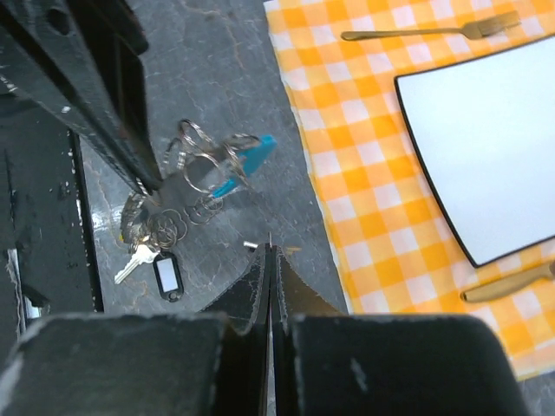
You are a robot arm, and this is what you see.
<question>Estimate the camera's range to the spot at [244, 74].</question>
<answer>around 37.4 cm</answer>
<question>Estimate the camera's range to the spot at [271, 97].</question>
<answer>around 37.2 cm</answer>
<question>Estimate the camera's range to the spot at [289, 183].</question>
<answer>around 35.4 cm</answer>
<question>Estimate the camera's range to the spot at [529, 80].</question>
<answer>around 38.8 cm</answer>
